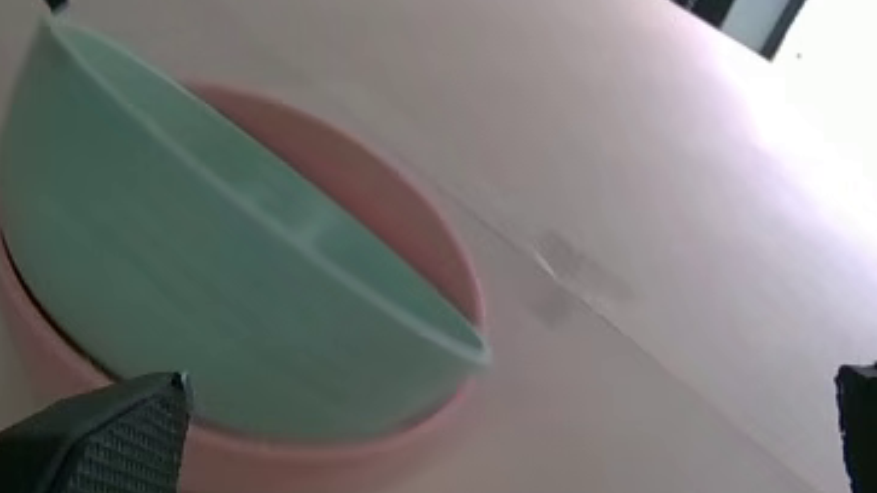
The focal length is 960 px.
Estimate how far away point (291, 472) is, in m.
0.228
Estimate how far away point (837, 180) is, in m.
0.561
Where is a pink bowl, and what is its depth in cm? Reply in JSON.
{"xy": [225, 465], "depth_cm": 22.2}
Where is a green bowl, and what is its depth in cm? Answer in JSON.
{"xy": [172, 242], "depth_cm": 19.3}
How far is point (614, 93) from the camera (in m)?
0.546
